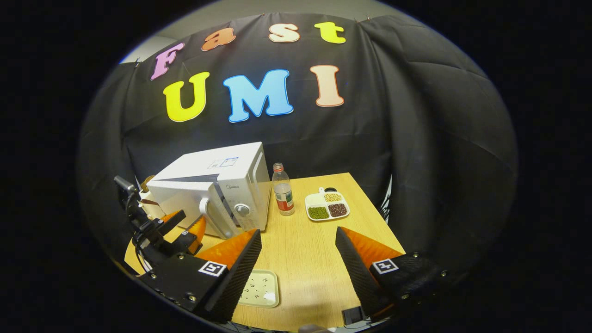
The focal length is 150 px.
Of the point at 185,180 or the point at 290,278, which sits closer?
the point at 290,278

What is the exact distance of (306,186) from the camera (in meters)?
0.698

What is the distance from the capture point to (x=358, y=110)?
0.734m

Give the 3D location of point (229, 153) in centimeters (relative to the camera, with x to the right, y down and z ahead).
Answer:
(-24.8, -6.8, 49.8)

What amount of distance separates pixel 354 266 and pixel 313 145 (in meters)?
0.751

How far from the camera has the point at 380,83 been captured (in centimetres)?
62.5

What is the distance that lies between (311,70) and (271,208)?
2.666ft

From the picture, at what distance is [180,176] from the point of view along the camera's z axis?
1.174ft

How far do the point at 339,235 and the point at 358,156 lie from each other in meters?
0.786

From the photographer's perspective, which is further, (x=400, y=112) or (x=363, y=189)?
(x=363, y=189)

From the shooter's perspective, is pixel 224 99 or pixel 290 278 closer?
pixel 290 278

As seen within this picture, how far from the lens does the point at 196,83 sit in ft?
1.787

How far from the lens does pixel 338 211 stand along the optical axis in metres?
0.502

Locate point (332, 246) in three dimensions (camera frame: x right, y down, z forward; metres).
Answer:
(0.105, 0.255, 0.374)

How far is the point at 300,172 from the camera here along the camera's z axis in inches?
33.39

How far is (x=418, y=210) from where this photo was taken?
1.805 feet

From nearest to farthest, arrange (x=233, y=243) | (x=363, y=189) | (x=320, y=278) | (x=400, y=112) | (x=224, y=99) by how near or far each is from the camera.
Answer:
(x=233, y=243) → (x=320, y=278) → (x=400, y=112) → (x=224, y=99) → (x=363, y=189)

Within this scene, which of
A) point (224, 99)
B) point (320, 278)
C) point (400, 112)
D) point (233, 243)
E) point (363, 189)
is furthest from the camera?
point (363, 189)

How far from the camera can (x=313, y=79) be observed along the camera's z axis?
0.652m

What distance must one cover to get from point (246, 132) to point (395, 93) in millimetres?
841

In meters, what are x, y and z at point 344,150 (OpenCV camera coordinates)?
(0.274, -0.131, 0.810)

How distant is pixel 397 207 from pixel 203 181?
0.931 m

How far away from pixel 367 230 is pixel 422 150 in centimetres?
50.7
